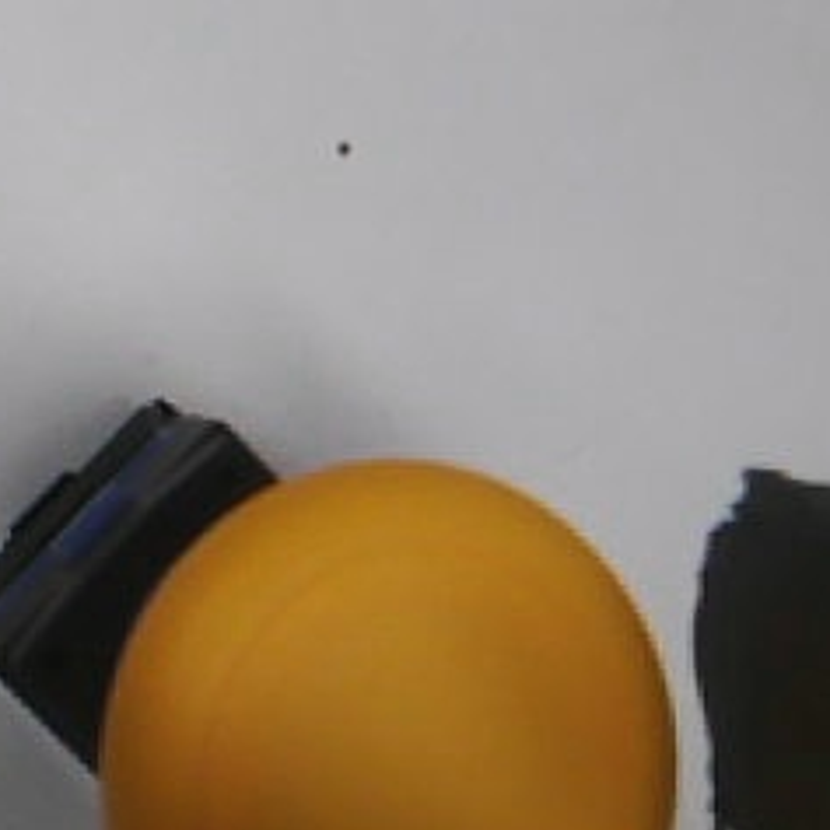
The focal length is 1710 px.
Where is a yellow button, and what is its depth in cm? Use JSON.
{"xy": [390, 758], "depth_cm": 10.9}
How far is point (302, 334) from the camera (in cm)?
19.0
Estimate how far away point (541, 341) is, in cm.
19.8
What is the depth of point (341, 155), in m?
0.194
